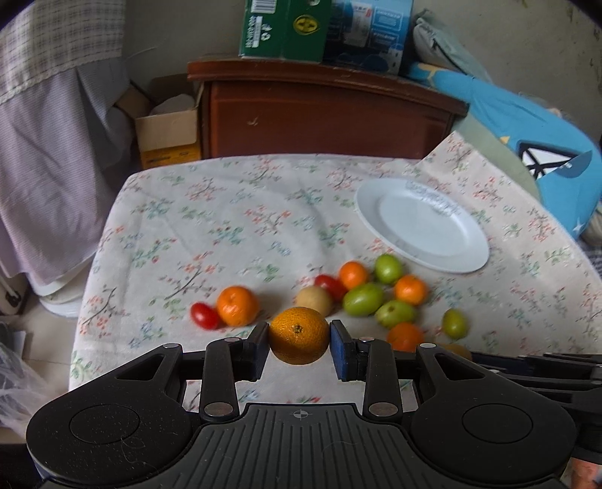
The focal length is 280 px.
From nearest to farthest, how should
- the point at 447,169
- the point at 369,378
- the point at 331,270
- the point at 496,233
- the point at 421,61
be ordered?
the point at 369,378 → the point at 331,270 → the point at 496,233 → the point at 447,169 → the point at 421,61

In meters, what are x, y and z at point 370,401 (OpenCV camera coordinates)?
(0.017, 0.036, 0.064)

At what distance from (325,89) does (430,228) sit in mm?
256

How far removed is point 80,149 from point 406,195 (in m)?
0.555

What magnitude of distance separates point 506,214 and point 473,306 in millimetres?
226

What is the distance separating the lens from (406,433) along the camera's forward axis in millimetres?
50

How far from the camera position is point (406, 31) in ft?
1.482

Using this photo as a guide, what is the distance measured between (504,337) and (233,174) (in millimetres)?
413

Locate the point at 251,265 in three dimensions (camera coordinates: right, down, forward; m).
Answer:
(-0.050, 0.005, 0.274)

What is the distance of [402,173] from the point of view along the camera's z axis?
0.471 m

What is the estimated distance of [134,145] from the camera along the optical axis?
1.536 feet

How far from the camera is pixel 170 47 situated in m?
0.532

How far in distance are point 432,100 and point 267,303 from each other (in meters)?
0.438

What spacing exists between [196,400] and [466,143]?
556 mm

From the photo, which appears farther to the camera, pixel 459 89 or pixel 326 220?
pixel 459 89

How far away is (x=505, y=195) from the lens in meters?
0.369

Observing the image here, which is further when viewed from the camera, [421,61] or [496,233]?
[421,61]

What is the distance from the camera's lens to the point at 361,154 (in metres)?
0.472

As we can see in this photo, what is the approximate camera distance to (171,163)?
1.695 feet

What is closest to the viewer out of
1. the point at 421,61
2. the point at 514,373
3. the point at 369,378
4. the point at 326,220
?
the point at 369,378

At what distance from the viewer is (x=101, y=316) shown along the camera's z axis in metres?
0.198

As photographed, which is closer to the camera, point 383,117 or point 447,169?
point 383,117

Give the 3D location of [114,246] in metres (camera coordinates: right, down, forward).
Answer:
(-0.207, -0.015, 0.259)
